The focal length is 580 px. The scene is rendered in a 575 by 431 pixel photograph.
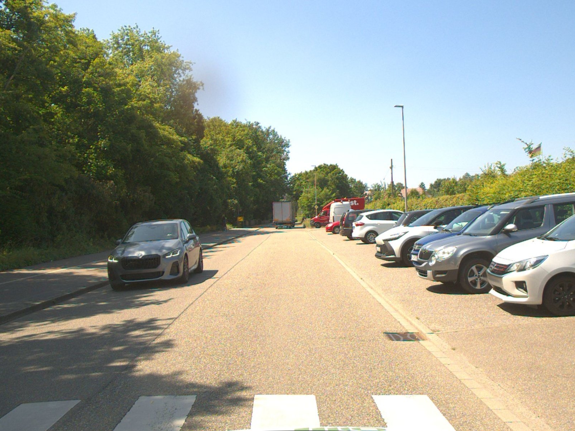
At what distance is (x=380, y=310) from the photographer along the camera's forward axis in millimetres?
9605

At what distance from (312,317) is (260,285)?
4394 millimetres

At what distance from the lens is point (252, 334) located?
7.72m

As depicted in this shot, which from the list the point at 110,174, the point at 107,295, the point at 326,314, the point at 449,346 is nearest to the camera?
the point at 449,346

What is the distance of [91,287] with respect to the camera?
14402 mm

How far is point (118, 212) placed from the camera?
125ft

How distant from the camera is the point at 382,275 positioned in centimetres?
1466

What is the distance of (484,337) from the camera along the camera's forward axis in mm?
7197

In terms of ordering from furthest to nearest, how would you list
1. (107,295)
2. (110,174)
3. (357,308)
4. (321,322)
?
(110,174)
(107,295)
(357,308)
(321,322)

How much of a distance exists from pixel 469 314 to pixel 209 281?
712 centimetres

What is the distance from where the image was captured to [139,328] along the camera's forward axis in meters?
8.31

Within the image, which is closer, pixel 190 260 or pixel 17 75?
pixel 190 260

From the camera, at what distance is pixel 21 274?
17368 millimetres

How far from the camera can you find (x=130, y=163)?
35425mm

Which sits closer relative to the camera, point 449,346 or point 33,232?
point 449,346

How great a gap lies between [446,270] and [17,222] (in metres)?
17.4

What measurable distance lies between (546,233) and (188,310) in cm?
611

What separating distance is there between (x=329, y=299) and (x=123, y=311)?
368 centimetres

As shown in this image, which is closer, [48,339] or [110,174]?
[48,339]

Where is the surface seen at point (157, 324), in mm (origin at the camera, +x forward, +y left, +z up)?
(8576, 1894, -1523)

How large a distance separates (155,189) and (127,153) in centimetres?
1112

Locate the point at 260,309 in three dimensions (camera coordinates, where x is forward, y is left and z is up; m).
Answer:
(9.82, 0.45, -1.51)

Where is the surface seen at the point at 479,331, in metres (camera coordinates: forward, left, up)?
(7.50, -2.51, -1.44)
